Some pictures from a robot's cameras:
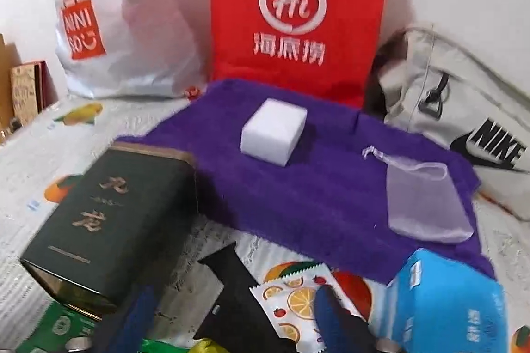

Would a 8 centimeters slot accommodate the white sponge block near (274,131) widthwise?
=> Yes
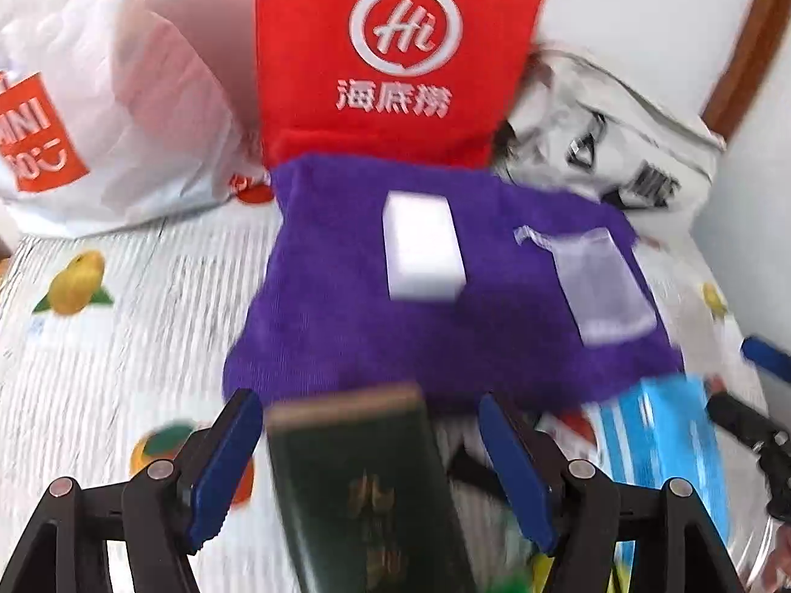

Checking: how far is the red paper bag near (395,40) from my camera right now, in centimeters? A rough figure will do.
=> 24 centimeters
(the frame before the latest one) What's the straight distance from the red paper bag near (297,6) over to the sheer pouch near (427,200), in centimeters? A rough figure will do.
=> 27 centimeters
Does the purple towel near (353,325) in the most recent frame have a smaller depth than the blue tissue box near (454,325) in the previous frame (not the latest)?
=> No
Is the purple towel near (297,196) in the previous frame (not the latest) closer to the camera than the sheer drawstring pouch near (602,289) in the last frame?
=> Yes
